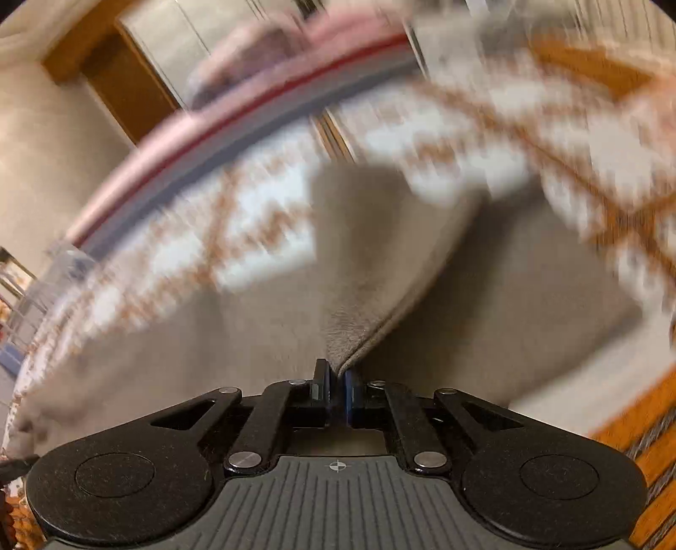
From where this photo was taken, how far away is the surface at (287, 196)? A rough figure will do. That's 388 millimeters.
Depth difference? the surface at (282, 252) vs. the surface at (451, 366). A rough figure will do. The gap is 141 millimeters.
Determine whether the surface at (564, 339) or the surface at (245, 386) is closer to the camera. The surface at (564, 339), I think.
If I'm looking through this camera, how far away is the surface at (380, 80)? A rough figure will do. The depth is 948 millimeters.
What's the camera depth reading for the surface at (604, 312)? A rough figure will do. I'd say 142 millimeters.
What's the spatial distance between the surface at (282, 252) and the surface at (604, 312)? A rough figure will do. Around 283 millimeters.
